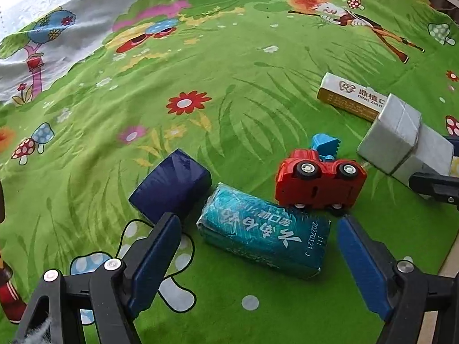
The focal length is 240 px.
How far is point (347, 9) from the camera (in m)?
0.387
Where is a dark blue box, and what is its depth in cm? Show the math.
Location: (170, 187)
Edge pixels: (151, 171), (193, 209)
Size in the image = √((193 − 151)² + (209 − 171)²) = 57 px
Real size ≈ 3.5 cm
Distance = focal length × real size ÷ size in the image = 240 × 3.5 ÷ 57 = 14.7 cm
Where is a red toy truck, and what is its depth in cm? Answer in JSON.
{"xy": [319, 182], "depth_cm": 13.8}
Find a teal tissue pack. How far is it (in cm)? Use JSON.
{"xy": [264, 234], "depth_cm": 11.9}
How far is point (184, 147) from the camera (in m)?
0.184
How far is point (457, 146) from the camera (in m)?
0.154
